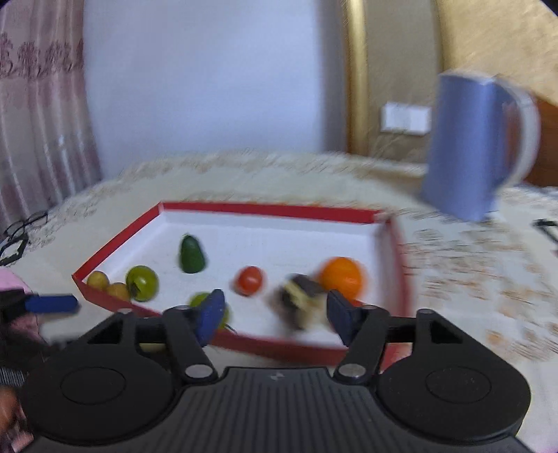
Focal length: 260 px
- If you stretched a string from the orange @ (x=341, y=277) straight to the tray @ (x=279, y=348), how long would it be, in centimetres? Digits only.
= 7.9
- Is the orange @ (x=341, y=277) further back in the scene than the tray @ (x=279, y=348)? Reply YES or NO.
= YES
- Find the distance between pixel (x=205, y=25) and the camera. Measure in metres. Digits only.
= 0.759
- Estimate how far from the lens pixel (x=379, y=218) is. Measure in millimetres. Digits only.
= 291
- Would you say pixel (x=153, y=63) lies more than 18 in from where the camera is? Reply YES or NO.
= YES
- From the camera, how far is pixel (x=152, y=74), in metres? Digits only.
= 0.878
